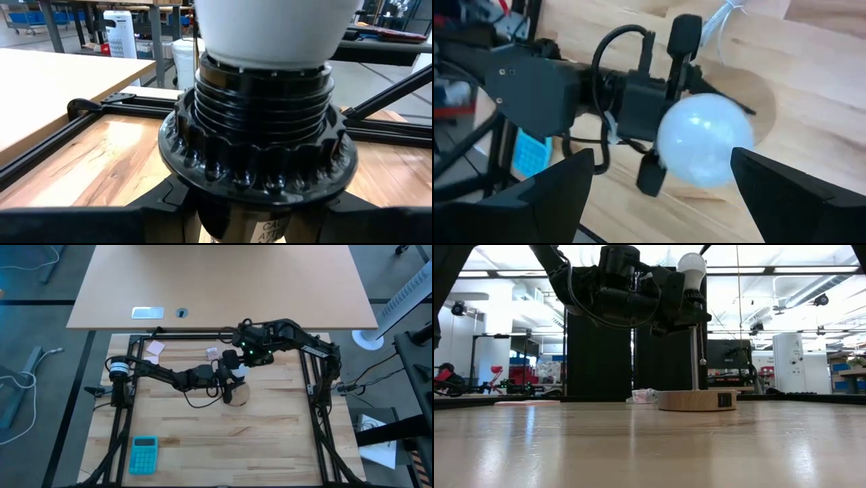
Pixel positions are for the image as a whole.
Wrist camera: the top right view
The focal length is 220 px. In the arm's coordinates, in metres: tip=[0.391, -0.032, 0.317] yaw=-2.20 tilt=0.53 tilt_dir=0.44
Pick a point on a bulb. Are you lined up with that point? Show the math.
Bulb: pixel (705, 140)
Spot straight below the gripper: (736, 114)
Offset right in the picture ≈ 0.011 m (measured parallel to the ground, though from here the point appears left of the landing spot)
Offset up in the picture ≈ 0.007 m (measured parallel to the ground, though from here the point appears below the landing spot)
Picture right, in the arm's axes = (cos(yaw), sin(yaw)) = (cos(-2.20), sin(-2.20)) = (-0.589, -0.808)
Picture up, in the arm's axes = (-sin(yaw), cos(yaw)) = (0.808, -0.589)
Move = offset right × picture right + offset up × picture up = 0.011 × (-0.589, -0.808) + 0.007 × (0.808, -0.589) = (-0.001, -0.013) m
Goal = tip + move = (0.391, -0.032) + (-0.001, -0.013) = (0.390, -0.045) m
Length of the move = √((-0.001)² + (-0.013)²) = 0.013 m
Lined up (within 0.02 m)? 0.013 < 0.02, so yes
